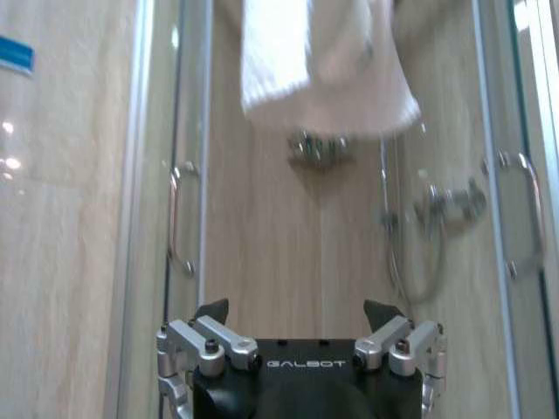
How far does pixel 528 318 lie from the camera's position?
17.85 inches

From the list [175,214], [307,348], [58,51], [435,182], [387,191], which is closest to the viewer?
[307,348]

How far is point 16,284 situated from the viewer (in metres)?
0.693

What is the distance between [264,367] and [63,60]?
99.2 centimetres

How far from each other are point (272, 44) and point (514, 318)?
489 millimetres

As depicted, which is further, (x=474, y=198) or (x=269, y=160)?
(x=269, y=160)

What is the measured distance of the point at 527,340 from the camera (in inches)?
17.68

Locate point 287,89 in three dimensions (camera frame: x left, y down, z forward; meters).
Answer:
(-0.007, -0.113, 0.362)

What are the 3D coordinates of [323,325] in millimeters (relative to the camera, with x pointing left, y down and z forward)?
(-189, 402, 1310)

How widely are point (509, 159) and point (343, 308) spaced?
84.6 centimetres

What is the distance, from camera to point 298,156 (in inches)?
53.07

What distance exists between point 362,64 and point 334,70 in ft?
0.127

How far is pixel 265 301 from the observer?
3.754 feet

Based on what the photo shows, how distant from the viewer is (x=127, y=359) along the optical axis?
778 mm

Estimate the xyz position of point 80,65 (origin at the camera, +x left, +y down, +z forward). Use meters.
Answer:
(0.591, -0.312, 0.835)

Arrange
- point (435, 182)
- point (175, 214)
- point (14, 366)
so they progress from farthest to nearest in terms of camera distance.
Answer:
point (435, 182) → point (14, 366) → point (175, 214)

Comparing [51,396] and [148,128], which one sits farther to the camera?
[148,128]

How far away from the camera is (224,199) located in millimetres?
1081

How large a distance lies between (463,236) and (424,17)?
651 millimetres

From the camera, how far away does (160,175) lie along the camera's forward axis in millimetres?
913

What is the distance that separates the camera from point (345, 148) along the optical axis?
127.1 centimetres

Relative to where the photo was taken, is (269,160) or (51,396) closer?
(51,396)

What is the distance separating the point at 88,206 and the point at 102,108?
22.7 cm
